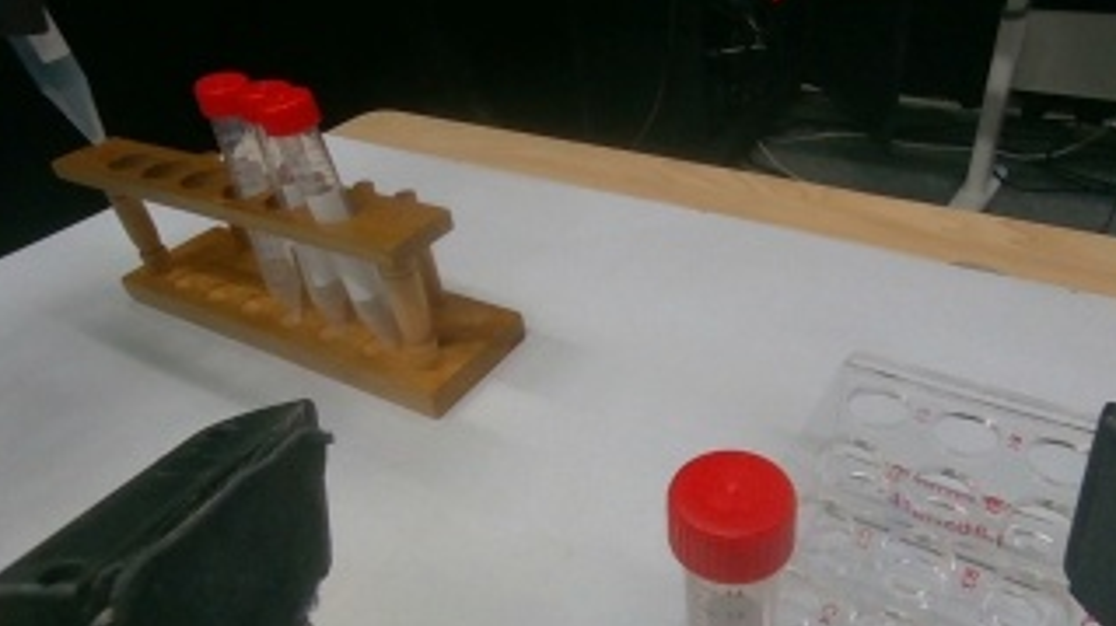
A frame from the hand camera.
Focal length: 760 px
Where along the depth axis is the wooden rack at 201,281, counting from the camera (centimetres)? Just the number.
42.1
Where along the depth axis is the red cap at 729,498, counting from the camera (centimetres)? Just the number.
12.1
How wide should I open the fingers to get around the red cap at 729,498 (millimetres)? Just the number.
20
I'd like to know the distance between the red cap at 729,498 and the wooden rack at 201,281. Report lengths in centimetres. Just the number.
39.7
